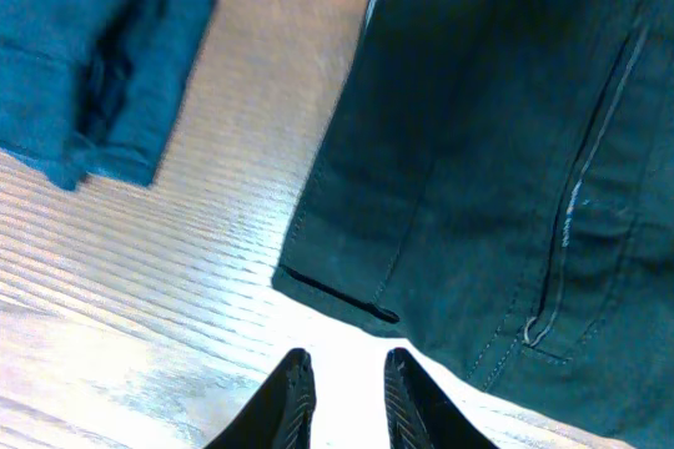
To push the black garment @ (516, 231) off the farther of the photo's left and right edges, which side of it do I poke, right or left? right
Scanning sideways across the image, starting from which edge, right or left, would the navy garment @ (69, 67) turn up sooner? left
